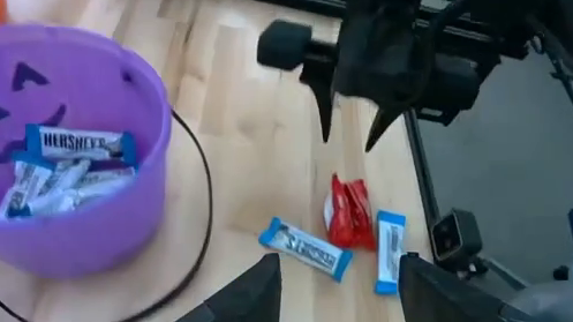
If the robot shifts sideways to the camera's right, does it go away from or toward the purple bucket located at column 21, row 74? away from
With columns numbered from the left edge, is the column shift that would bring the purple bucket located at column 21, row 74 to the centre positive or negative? positive
